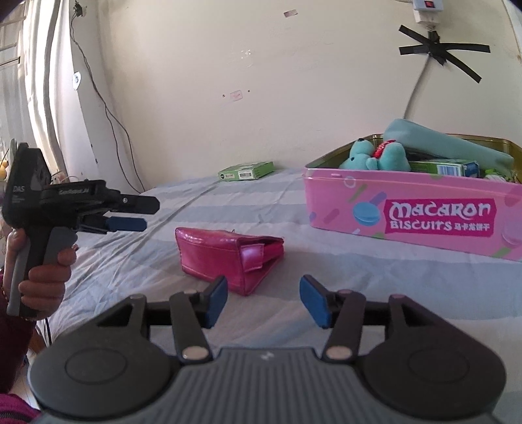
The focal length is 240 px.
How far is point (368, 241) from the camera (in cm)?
23.3
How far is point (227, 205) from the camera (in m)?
0.436
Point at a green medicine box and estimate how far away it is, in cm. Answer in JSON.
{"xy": [247, 171], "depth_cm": 56.5}
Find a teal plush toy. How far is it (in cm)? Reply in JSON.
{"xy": [390, 155], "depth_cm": 25.4}
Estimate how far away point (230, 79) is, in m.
0.557
